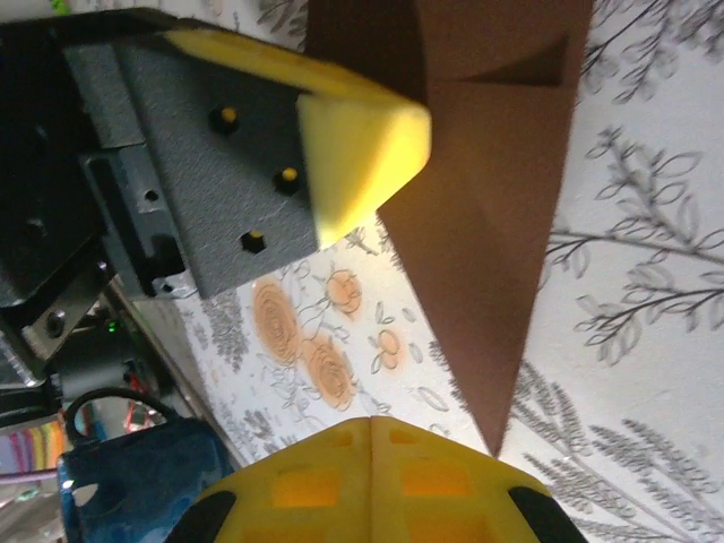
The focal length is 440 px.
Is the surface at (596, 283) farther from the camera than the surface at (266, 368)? No
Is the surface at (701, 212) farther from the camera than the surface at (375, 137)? No
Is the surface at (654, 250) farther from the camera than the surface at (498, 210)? No
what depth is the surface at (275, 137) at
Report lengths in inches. About 3.5 inches
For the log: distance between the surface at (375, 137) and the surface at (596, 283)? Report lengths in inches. About 2.3 inches
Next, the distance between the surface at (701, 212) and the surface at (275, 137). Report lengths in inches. About 3.2 inches
